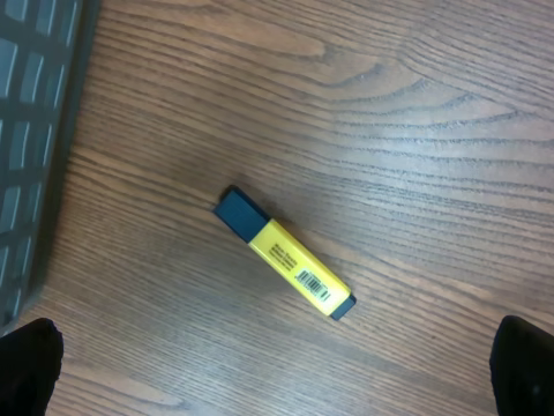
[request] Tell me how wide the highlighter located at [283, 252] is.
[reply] 2 cm
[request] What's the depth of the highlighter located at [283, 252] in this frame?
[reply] 25 cm
